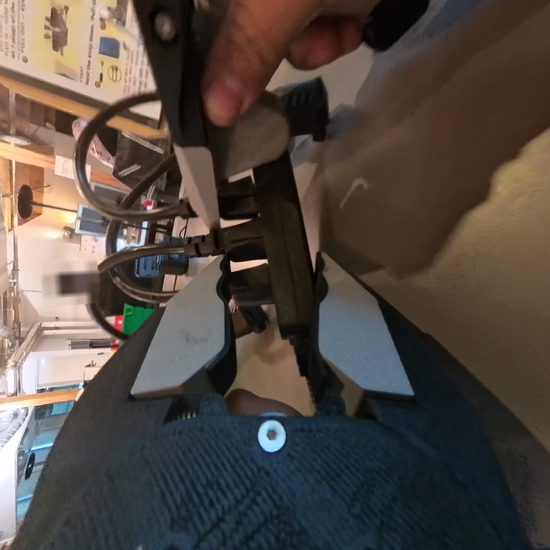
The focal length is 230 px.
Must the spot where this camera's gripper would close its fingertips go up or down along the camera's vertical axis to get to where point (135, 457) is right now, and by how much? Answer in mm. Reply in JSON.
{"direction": "down", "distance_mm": 51}

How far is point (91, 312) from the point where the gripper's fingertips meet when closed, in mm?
138

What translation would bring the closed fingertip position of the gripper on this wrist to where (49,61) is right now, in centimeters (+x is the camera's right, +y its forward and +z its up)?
(-25.8, 11.1, 23.0)

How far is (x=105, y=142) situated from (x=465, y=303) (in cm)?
211.1

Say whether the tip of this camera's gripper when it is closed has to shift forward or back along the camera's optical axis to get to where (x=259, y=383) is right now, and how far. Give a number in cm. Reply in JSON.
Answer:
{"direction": "forward", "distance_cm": 5.4}

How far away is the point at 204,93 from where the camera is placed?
93mm

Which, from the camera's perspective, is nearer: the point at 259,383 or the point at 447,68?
the point at 447,68

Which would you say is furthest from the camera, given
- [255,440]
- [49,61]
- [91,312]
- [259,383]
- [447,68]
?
[49,61]

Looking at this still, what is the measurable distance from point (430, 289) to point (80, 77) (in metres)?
0.41

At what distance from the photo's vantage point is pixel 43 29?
256mm

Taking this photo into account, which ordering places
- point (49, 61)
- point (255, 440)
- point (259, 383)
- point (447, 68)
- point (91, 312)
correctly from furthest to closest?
point (49, 61)
point (259, 383)
point (91, 312)
point (447, 68)
point (255, 440)

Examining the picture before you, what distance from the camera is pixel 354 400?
2.54 inches

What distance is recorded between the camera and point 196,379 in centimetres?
6.5

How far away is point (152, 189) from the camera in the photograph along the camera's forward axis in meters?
1.70

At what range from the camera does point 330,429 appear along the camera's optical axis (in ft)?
0.17

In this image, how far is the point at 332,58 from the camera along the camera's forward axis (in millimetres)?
109

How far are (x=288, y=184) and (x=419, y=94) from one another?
0.250 ft

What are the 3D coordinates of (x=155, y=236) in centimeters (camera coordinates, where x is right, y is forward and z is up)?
(-82.7, 159.9, 26.5)

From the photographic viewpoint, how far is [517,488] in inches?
2.91

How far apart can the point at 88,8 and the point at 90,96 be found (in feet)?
0.27

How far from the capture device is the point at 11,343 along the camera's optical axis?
15.192 ft

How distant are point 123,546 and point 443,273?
0.12 meters

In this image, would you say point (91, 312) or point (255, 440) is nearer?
point (255, 440)

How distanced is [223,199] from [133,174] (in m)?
1.94

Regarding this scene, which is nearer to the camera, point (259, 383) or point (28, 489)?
point (259, 383)

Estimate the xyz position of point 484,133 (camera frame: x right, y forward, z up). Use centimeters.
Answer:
(8.2, 9.1, 5.6)

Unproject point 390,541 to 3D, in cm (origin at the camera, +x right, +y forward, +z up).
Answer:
(1.9, 3.7, -4.3)
